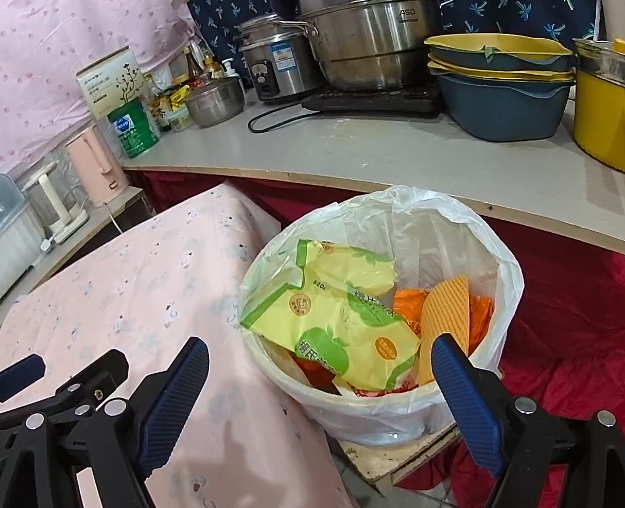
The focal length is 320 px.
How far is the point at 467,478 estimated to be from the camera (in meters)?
0.57

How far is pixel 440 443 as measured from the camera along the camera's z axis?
550 millimetres

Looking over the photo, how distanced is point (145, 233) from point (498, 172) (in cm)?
55.6

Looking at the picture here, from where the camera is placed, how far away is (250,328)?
26.6 centimetres

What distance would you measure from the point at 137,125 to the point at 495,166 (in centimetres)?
101.4

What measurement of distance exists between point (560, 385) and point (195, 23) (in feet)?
5.74

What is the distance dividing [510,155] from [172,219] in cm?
53.7

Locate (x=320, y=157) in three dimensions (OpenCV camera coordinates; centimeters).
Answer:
(1.1, -14.4, 46.2)

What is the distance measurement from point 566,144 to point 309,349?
1.492 ft

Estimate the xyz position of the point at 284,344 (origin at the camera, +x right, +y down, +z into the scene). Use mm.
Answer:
(-24, 79, 270)

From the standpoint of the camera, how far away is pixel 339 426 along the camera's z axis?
0.25 m

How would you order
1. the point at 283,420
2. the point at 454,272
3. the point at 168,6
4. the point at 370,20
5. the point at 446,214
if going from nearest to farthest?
1. the point at 283,420
2. the point at 446,214
3. the point at 454,272
4. the point at 370,20
5. the point at 168,6

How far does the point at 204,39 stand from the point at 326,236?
128.3 centimetres

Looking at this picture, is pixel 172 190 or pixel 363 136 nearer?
pixel 363 136

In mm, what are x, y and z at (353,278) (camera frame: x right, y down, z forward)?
(38, 23, 297)

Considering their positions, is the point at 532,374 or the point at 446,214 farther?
the point at 532,374

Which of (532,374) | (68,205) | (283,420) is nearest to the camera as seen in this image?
(283,420)

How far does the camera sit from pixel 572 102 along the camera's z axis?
1.450ft

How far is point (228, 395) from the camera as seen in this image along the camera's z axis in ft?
0.78

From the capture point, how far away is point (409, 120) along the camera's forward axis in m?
0.50

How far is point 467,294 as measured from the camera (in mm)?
283

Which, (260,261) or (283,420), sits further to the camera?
(260,261)

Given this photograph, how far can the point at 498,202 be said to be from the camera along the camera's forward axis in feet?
0.94
